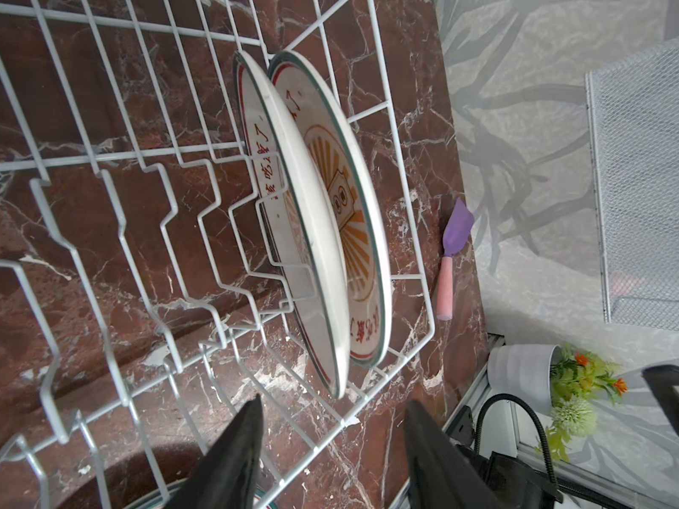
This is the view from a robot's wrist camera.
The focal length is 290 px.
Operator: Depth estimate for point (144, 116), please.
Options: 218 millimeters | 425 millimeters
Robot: 218 millimeters
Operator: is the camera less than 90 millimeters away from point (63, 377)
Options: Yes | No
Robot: No
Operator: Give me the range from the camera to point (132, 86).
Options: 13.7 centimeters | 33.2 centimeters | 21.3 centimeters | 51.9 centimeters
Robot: 21.3 centimeters
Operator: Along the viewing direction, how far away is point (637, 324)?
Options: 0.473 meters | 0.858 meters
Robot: 0.473 meters
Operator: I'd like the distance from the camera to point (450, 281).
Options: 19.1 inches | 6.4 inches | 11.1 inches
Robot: 19.1 inches
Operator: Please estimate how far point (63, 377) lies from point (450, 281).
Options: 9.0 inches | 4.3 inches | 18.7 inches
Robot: 18.7 inches
